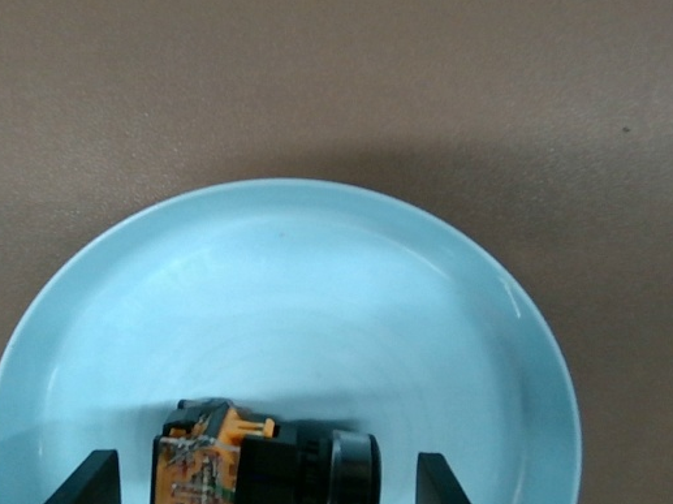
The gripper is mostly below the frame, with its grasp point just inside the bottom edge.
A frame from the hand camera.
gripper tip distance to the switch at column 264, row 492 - 19 mm.
